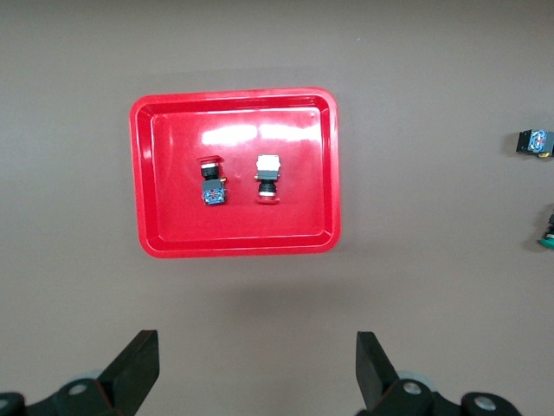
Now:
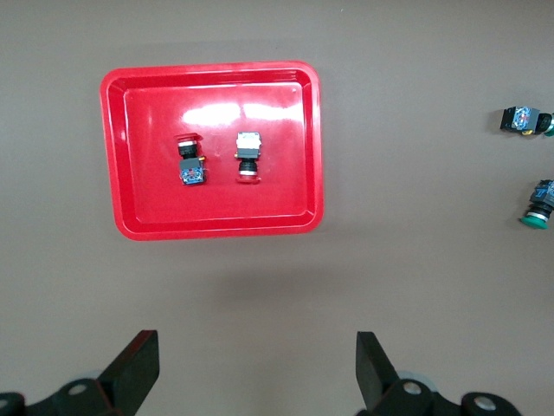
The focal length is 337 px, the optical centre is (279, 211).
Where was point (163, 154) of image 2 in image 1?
[186, 176]
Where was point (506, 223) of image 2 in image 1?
[524, 244]
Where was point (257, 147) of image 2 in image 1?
[276, 169]
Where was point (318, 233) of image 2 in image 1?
[335, 253]
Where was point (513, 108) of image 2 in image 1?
[529, 131]
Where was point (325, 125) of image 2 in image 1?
[342, 148]
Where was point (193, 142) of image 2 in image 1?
[215, 164]
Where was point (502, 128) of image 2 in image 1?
[518, 151]
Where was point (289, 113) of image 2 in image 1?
[307, 137]
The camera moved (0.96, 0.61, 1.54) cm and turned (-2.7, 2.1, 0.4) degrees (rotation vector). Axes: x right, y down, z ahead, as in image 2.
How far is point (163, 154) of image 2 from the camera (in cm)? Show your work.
Match in image 1: (186, 176)
Lens distortion: small
Without the rotation = (186, 176) rotated by (2.7, -2.1, -0.4) degrees = (172, 160)
Shift in x = 172 - 163 = 9 px, too small to triangulate
Depth by eye ≈ 54.1 cm
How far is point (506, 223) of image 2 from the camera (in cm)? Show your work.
Match in image 1: (524, 244)
Lens distortion: small
Without the rotation = (524, 244) rotated by (2.7, -2.1, -0.4) degrees = (505, 226)
Shift in y = 226 - 223 = 3 px, too small to triangulate
Depth by eye ≈ 57.3 cm
